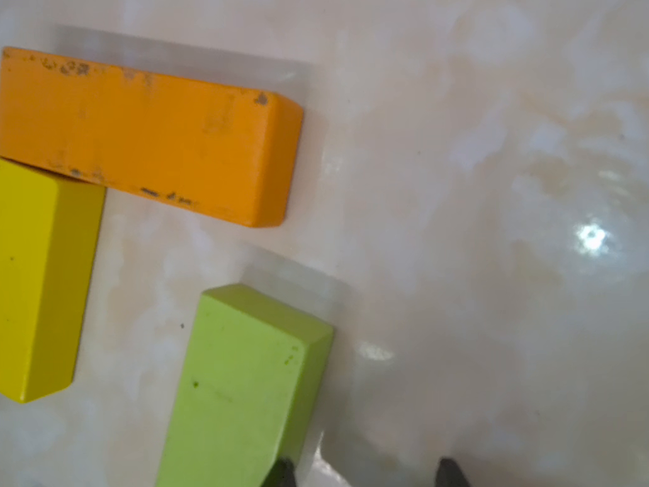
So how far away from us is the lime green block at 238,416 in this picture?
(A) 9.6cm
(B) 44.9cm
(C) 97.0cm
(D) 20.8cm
A
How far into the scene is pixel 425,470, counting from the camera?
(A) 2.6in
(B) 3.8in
B
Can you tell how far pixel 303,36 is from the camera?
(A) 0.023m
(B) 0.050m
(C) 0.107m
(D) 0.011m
C
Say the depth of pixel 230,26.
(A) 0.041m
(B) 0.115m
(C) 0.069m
B
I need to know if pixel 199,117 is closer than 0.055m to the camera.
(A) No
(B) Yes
A
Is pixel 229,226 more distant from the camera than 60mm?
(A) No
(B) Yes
B
